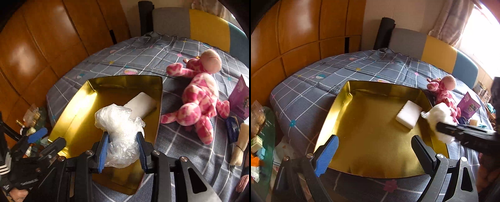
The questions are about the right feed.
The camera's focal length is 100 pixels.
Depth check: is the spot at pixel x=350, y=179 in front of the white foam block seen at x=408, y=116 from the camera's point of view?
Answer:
Yes.
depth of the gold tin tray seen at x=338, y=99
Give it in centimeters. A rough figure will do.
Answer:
Roughly 25 cm.
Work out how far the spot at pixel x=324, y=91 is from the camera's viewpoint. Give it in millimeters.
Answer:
That's 338 mm.
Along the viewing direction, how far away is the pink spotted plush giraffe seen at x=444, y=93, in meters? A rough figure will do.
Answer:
Close to 0.29 m.
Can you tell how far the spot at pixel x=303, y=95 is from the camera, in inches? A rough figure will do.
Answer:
Roughly 12 in.
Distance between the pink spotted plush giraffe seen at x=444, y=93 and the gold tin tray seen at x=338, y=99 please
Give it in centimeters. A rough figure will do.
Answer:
The distance is about 37 cm.
